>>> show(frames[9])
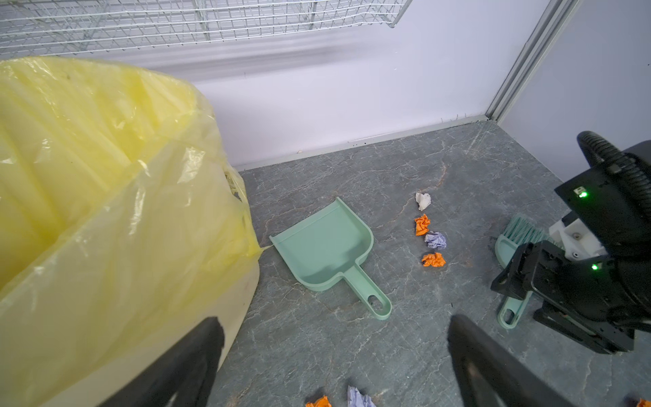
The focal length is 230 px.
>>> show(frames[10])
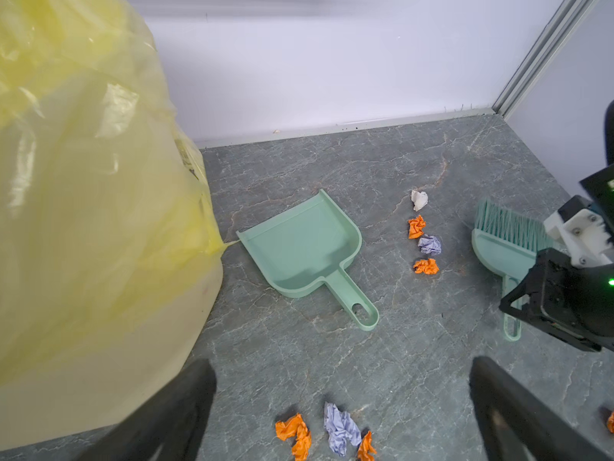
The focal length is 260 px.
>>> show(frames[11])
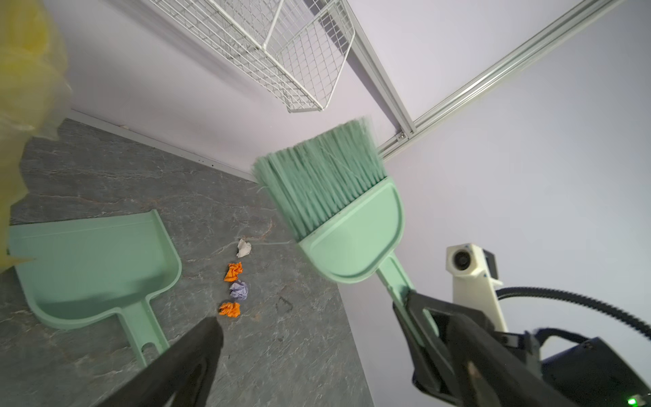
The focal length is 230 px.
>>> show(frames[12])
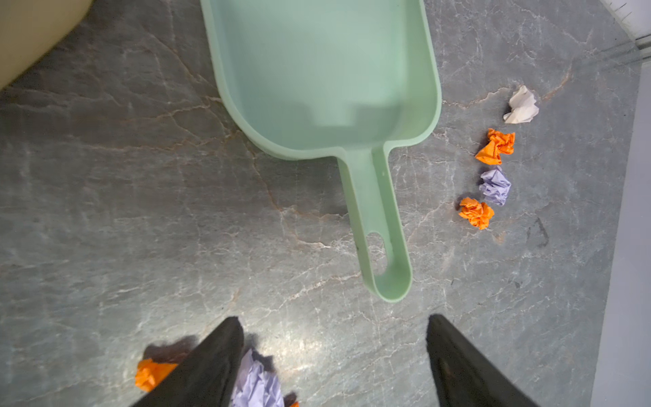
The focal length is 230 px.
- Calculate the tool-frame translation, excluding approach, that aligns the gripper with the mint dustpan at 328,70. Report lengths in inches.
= right 0.0, then up 3.6
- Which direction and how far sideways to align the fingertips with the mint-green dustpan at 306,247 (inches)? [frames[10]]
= left 1.5
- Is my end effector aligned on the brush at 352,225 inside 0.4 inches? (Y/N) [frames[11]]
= N
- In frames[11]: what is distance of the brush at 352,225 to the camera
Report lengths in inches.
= 7.1
